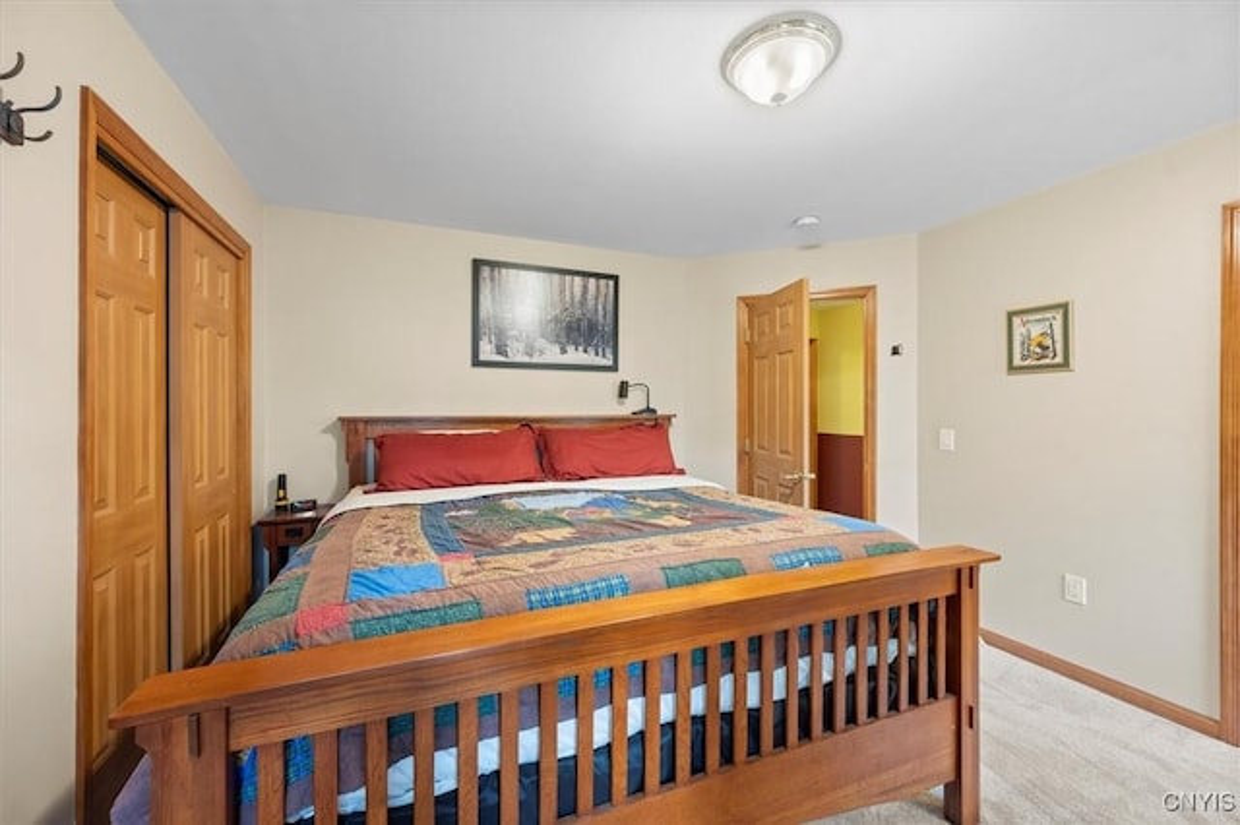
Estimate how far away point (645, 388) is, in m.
3.787
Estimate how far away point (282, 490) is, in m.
2.886
